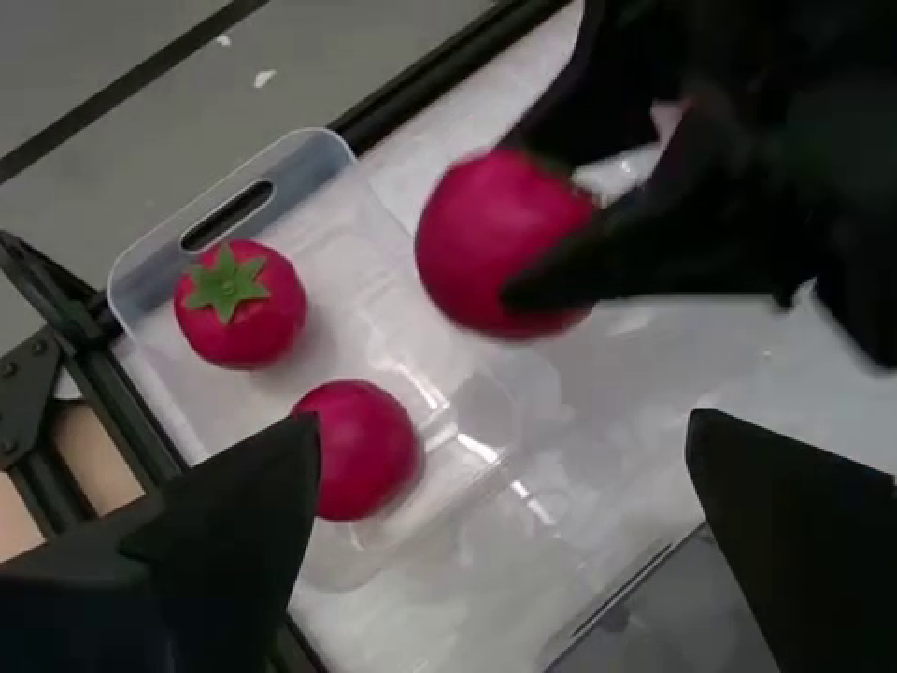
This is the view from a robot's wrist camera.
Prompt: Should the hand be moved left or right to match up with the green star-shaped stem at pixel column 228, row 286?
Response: left

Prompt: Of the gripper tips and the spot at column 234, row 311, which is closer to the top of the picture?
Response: the spot at column 234, row 311

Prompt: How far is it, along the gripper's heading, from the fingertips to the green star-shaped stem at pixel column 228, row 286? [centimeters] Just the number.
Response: 19

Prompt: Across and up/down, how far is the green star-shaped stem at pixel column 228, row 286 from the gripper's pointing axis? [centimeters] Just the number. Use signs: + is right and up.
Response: -12, -2

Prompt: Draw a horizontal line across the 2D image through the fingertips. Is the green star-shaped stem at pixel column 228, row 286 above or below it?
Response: above

